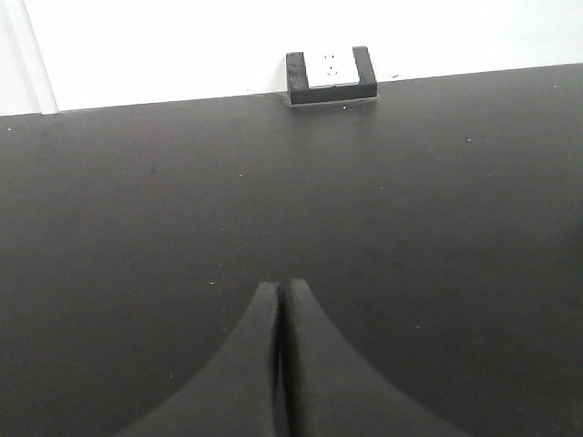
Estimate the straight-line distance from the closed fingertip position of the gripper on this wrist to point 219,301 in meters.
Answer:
0.229

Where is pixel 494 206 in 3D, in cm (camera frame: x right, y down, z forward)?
(20.4, 0.7, 42.8)

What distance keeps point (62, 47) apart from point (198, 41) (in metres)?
0.229

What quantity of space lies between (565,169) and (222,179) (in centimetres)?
37.5

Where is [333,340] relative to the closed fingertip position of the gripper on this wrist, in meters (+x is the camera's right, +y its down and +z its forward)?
(0.010, -0.003, -0.034)

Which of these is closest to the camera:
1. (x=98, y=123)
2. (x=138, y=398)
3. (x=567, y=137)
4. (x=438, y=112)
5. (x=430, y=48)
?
(x=138, y=398)

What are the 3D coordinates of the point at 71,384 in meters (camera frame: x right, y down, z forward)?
(-0.131, 0.117, 0.283)

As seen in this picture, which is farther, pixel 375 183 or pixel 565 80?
pixel 565 80

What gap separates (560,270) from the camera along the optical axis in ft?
1.120

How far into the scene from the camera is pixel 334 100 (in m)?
0.750

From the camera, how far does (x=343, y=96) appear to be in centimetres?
74.8

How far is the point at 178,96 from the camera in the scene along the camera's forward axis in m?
0.824

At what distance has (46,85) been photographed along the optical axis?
2.604ft

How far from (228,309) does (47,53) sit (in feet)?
2.152

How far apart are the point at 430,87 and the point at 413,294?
540 mm

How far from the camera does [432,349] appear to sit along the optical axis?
28.5cm

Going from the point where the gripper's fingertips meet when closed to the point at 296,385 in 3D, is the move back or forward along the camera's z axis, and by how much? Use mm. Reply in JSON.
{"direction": "back", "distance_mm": 38}

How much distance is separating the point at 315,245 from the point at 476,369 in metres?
0.163

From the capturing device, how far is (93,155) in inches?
24.52

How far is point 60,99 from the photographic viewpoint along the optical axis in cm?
81.1

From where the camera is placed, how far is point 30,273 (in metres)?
0.389

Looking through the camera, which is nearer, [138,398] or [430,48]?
[138,398]

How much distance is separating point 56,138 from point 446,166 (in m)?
0.561

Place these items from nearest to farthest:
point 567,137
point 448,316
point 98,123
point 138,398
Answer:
1. point 138,398
2. point 448,316
3. point 567,137
4. point 98,123

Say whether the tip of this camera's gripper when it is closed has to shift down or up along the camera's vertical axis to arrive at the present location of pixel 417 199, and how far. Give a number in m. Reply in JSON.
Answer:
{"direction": "up", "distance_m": 0.029}

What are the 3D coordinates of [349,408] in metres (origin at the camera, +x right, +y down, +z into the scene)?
(0.010, 0.029, 0.063)

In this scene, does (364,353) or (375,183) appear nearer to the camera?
(364,353)
